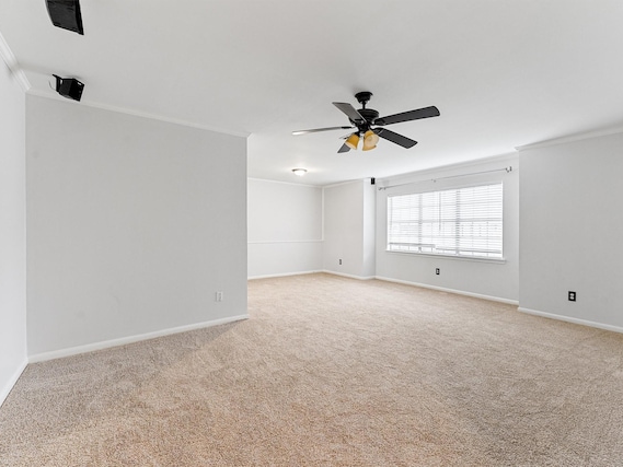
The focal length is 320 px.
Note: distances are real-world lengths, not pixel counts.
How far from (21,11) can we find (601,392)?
4567 millimetres

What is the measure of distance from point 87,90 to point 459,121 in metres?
3.69

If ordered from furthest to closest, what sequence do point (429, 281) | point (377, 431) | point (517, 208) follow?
point (429, 281)
point (517, 208)
point (377, 431)

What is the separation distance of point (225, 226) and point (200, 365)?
170 centimetres

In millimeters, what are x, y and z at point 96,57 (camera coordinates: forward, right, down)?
(2329, -1538, -1264)

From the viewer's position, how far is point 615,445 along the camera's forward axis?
180cm

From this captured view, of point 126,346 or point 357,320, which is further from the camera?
point 357,320

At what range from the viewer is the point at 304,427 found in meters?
1.99

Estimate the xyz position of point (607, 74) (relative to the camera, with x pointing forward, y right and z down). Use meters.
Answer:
(2.43, 2.29, -1.23)

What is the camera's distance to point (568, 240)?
13.5ft

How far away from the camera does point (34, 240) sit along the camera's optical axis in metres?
2.89

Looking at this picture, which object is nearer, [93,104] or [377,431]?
[377,431]

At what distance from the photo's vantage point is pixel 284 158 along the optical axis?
5354 mm

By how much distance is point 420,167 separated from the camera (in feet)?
19.9

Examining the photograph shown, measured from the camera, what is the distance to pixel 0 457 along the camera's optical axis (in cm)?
175

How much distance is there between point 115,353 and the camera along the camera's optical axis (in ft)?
10.2

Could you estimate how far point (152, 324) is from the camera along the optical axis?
3530mm

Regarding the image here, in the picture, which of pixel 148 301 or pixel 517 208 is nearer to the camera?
pixel 148 301

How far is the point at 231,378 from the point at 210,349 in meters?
0.70

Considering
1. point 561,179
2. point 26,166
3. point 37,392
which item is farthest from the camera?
point 561,179

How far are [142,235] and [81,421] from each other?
6.08ft

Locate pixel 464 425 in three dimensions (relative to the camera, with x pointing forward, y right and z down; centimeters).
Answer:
(198, 96, 120)

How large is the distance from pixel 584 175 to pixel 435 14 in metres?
3.54
